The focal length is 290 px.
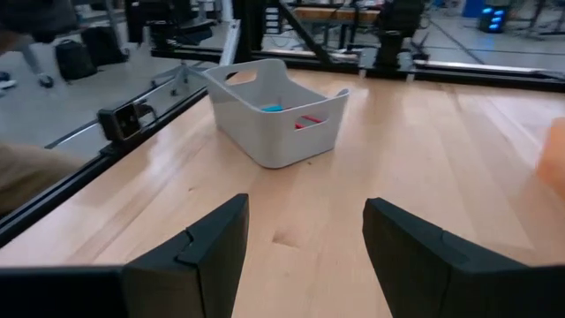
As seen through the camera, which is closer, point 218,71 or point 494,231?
point 494,231

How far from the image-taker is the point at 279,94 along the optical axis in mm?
498

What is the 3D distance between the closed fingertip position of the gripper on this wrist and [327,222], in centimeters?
18.7

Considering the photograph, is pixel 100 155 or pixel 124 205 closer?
pixel 124 205

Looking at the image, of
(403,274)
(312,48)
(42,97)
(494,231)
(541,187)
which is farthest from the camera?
(42,97)

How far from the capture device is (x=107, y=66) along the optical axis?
347.1 centimetres

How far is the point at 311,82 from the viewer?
2.088 ft

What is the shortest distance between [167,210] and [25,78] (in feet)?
12.002

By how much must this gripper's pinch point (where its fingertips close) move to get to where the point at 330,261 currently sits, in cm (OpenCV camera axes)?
(3.2, 7.1, 13.8)

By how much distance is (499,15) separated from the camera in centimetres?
533.6

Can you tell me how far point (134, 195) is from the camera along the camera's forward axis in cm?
31.6

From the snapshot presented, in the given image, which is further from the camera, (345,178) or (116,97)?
(116,97)

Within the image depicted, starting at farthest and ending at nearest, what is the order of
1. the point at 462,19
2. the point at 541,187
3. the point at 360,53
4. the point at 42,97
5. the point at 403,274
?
1. the point at 462,19
2. the point at 42,97
3. the point at 360,53
4. the point at 541,187
5. the point at 403,274

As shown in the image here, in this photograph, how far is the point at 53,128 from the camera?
7.027 ft

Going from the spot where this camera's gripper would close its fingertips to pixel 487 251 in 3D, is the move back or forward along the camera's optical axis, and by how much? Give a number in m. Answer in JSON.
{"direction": "back", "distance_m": 0.046}

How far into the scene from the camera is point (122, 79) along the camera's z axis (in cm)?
308.5

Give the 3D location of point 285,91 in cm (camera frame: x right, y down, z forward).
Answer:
(0.7, -11.1, 48.6)

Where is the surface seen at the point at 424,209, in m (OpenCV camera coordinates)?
(0.151, 0.056, 0.301)

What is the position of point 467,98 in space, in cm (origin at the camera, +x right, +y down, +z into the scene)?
(37.0, -11.6, 56.6)

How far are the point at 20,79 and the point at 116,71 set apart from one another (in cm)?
86.4

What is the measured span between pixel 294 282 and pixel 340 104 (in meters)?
0.216

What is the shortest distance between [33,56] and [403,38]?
359.6 cm

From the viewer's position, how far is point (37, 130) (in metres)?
2.124

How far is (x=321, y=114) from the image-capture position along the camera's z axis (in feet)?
1.132

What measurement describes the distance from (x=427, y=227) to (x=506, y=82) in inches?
28.55

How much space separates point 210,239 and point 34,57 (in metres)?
3.839

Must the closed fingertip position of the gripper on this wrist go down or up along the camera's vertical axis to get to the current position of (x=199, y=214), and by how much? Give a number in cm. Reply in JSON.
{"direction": "down", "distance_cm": 4.0}
